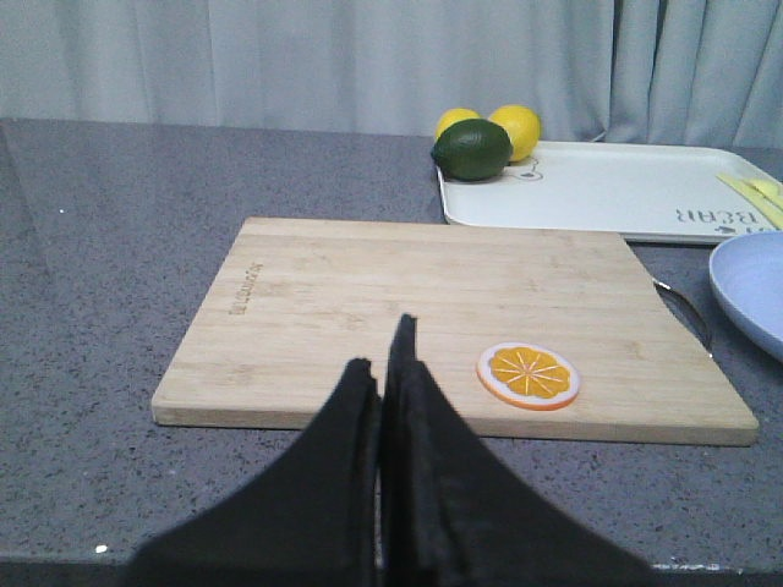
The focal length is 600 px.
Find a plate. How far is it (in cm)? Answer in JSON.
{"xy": [746, 263], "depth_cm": 50.1}
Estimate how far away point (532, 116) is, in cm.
70.6
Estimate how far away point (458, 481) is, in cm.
7.6
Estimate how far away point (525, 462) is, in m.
0.317
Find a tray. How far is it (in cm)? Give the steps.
Pixel: (645, 192)
Endpoints: (439, 185), (742, 197)
Span in pixels = sqrt((742 - 439)^2 + (197 - 185)^2) = 303 px
Actual span: about 32.9 cm
Distance from the camera = focal length * actual span / span in pixels = 600 * 32.9 / 303 = 65.1 cm
